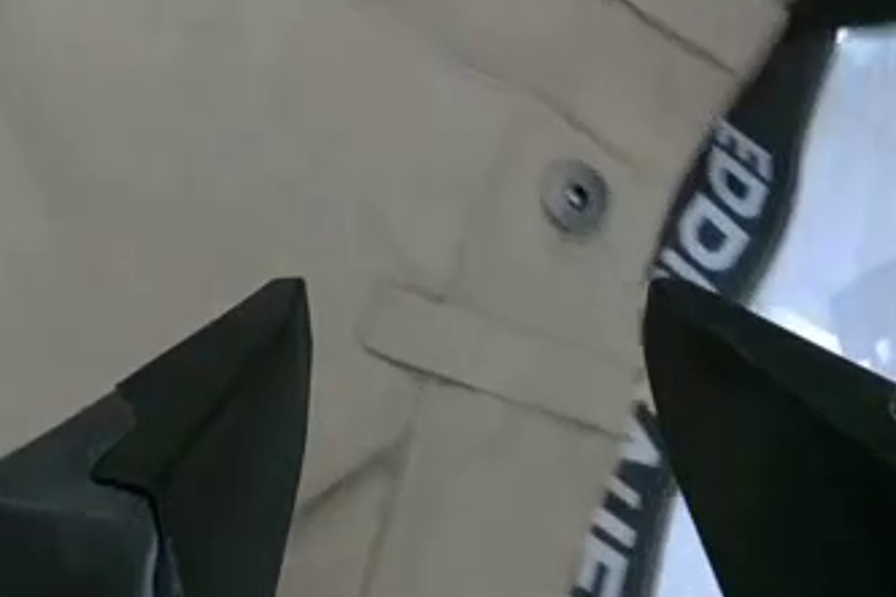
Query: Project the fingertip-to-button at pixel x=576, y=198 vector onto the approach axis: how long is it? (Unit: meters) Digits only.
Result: 0.115
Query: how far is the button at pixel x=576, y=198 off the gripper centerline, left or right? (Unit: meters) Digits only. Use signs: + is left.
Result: -0.036
